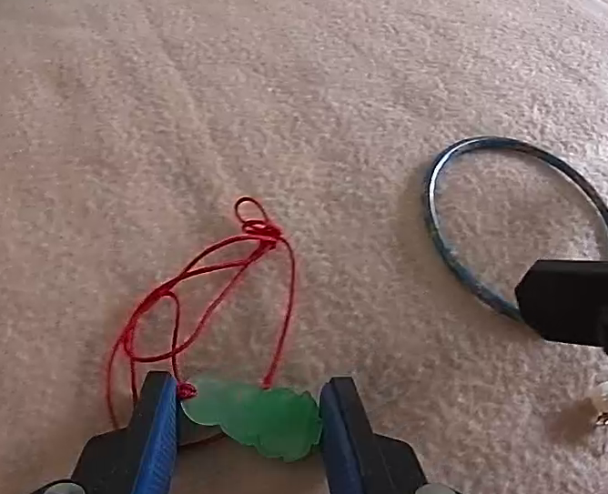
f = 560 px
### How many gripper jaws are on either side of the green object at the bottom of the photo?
There are two gripper jaws.

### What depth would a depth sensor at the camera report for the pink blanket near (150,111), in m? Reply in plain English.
Close to 0.169 metres.

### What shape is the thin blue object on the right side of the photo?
A round, open ring

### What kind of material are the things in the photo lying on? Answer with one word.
Fabric

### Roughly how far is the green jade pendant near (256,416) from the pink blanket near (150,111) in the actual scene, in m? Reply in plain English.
Around 0.103 metres.

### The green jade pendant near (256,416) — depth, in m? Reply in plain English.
I'd estimate 0.116 metres.

